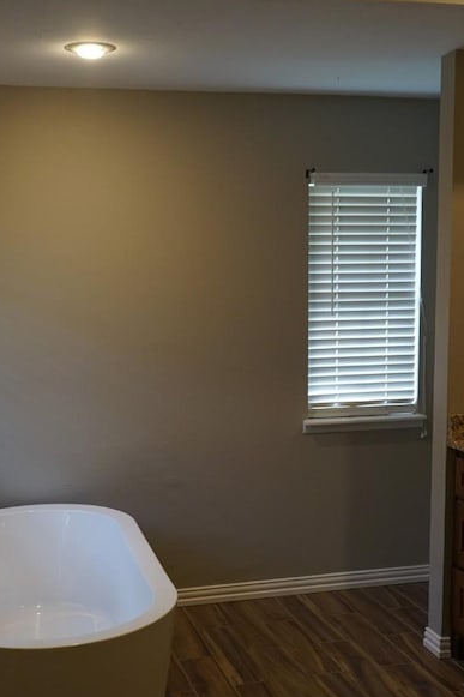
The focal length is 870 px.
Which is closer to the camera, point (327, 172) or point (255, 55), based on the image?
point (255, 55)

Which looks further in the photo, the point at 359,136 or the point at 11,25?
the point at 359,136

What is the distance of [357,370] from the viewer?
14.5ft

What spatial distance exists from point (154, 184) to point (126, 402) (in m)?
1.02

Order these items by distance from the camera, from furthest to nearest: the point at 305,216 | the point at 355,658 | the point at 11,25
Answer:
1. the point at 305,216
2. the point at 355,658
3. the point at 11,25

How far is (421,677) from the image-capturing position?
3422 millimetres

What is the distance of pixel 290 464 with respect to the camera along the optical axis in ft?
14.2

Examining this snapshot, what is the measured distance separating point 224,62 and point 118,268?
1045mm

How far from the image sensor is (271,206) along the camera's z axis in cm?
421

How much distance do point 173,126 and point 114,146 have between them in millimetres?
291

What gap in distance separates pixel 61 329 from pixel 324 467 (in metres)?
1.47

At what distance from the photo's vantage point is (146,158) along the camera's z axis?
4.03m

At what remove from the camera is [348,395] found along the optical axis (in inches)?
173

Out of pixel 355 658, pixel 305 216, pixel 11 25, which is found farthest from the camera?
pixel 305 216

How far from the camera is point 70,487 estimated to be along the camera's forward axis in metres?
4.05

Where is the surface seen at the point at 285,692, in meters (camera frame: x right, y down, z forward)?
(0.21, 1.31, 3.28)

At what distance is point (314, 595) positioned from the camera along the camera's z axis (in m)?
4.34

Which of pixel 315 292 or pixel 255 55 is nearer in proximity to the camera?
pixel 255 55

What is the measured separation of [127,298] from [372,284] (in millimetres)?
1227

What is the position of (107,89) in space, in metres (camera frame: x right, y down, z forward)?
(-0.56, -1.16, 3.96)

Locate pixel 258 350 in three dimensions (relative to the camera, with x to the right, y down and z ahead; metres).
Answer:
(0.13, 0.01, 4.25)

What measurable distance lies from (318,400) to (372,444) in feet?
1.21

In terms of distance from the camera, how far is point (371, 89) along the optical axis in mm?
4127
